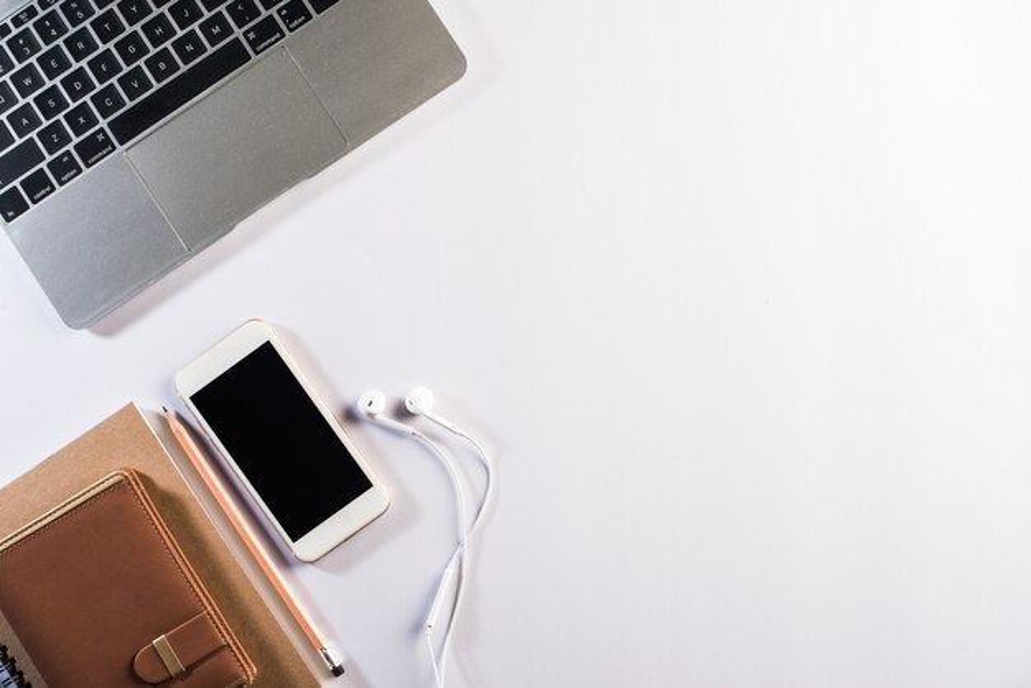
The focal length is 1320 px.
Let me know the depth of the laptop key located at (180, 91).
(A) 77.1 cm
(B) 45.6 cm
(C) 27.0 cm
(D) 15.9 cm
A
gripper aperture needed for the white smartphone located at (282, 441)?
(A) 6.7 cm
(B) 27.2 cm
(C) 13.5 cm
A
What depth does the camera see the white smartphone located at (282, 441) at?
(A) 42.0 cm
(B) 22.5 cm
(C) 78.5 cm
C
